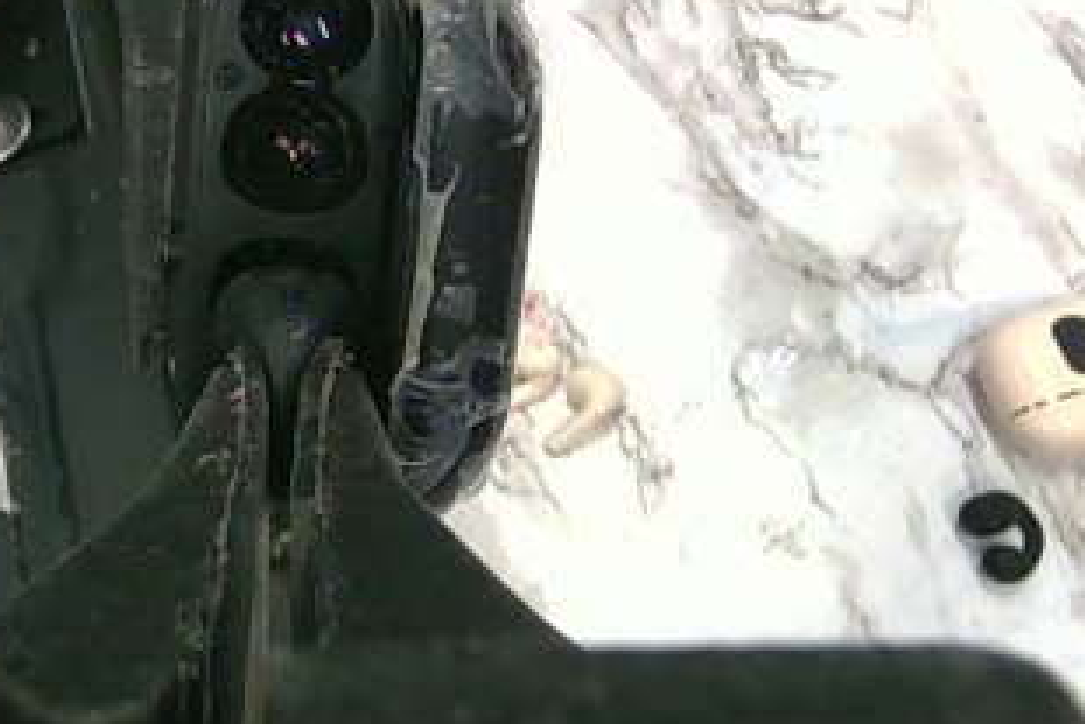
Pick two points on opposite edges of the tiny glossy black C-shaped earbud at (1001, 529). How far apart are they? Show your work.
Physical span ≈ 2.6 cm
Opposite edges: (984, 495), (1025, 576)
Apparent span = √((1025 - 984)² + (576 - 495)²) = 91 px
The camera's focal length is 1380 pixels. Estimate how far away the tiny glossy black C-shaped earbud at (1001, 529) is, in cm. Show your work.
Distance from the camera = focal length · physical span / apparent span = 1380 · 2.6 / 91 = 39.4 cm
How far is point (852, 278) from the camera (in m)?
0.451
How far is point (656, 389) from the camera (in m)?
0.447
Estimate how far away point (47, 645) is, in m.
0.075
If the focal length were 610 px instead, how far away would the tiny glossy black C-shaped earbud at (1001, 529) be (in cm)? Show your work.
Distance from the camera = focal length · physical span / apparent span = 610 · 2.6 / 91 = 17.4 cm
